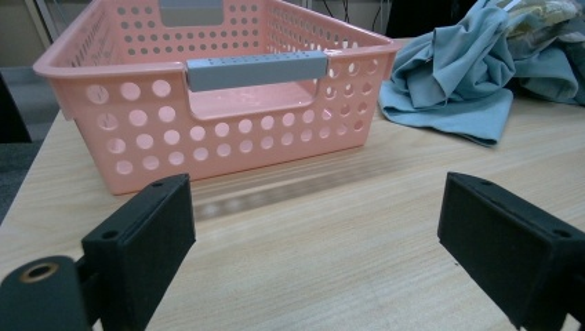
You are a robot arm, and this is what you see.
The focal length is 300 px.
Depth estimate for the spot at pixel (104, 207), please. In inches, please.

7.2

Who is nearer to the camera, the cloth at (468, 76) or the basket at (207, 88)?

basket

Depth-wise, which is further back, the spot at pixel (563, 188) or the spot at pixel (570, 101)?

spot at pixel (570, 101)

At what distance from the camera does the spot at pixel (431, 168) appear? In inches, please.

9.0

So how far away from us is the spot at pixel (123, 33) in this picture? In inches, please.

14.4

At what distance from the camera does the spot at pixel (573, 214) appear? In inches, please.

7.5

So how far away from us is the spot at pixel (558, 148) in this picture? In inches, please.

10.3

For the log: distance between the cloth at (468, 76) and the basket at (207, 88)? In inches, please.

10.3

